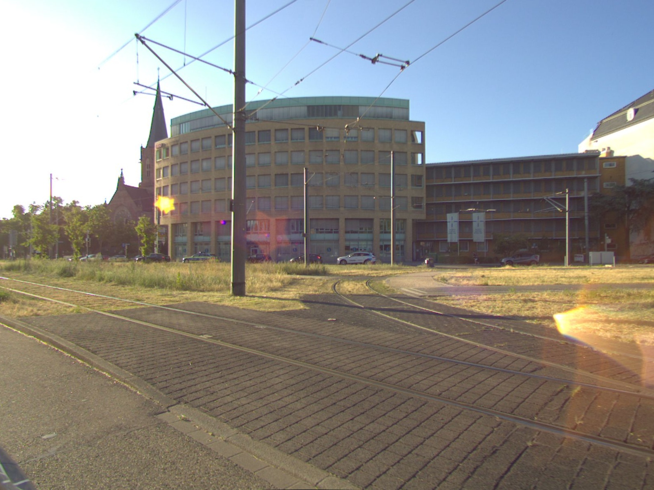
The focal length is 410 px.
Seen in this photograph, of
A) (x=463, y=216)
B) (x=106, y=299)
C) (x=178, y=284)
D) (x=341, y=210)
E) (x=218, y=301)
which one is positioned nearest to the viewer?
(x=218, y=301)

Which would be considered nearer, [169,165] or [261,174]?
[261,174]

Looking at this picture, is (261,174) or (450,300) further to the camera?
(261,174)

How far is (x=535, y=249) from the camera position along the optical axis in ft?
204

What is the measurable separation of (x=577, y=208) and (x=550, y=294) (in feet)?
220

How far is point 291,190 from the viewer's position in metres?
64.3

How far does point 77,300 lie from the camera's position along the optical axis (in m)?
12.8

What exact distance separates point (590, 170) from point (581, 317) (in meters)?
67.5

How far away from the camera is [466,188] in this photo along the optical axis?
2743 inches

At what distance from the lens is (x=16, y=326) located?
7.75 m

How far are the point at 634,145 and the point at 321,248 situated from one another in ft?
160

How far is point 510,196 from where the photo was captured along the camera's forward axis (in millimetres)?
67699

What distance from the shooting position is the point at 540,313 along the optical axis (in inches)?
354

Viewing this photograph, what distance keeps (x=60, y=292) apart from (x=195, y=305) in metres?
8.28

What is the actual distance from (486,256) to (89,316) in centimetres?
6740

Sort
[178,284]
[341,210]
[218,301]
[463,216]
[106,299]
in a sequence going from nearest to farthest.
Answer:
[218,301]
[106,299]
[178,284]
[341,210]
[463,216]

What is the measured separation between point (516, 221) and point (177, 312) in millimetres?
66950

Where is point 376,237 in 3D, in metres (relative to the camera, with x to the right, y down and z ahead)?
(7.78, -1.16, 64.46)

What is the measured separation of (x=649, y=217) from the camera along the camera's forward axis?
55.8m

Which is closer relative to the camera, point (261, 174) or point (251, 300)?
point (251, 300)

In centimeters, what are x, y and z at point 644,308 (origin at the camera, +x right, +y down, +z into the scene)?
(693, 135, 917)

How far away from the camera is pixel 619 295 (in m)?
11.2

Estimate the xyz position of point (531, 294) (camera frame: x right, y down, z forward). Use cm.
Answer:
(611, 144, 1247)
